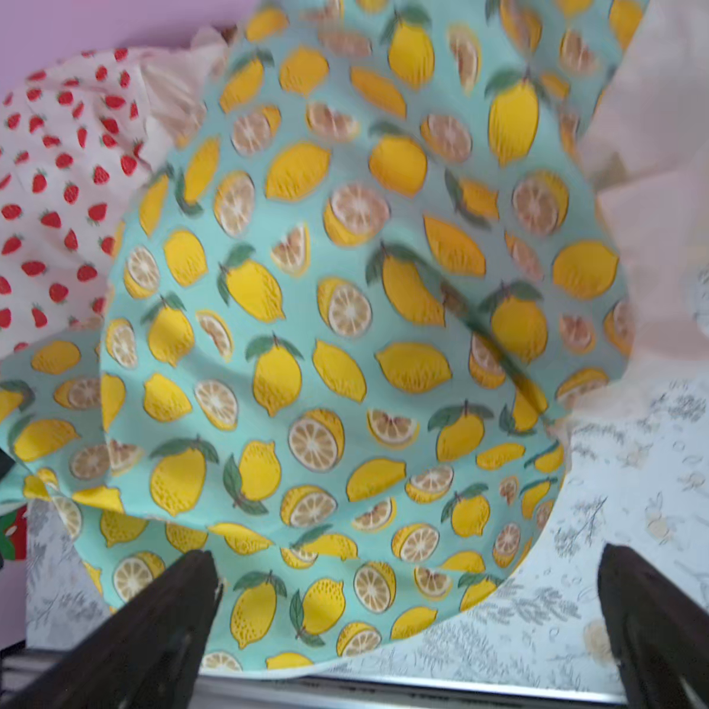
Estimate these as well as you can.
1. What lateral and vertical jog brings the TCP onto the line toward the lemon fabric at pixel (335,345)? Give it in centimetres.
left 2.5 / up 2.9
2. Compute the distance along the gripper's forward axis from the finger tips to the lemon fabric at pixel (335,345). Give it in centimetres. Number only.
5.9
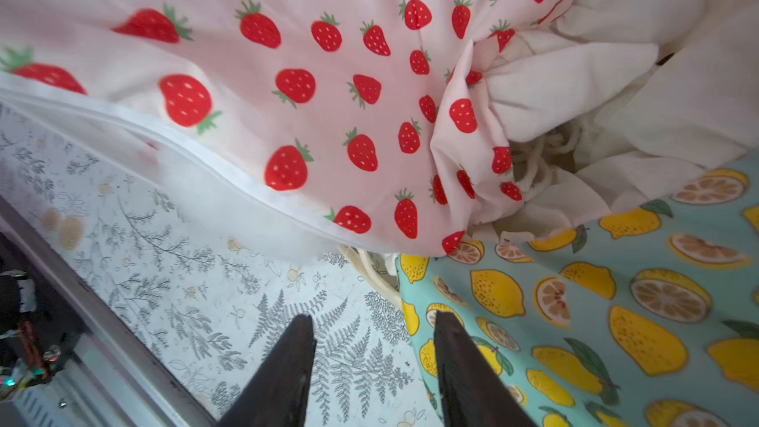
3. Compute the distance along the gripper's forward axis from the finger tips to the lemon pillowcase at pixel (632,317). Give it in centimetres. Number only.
1.0
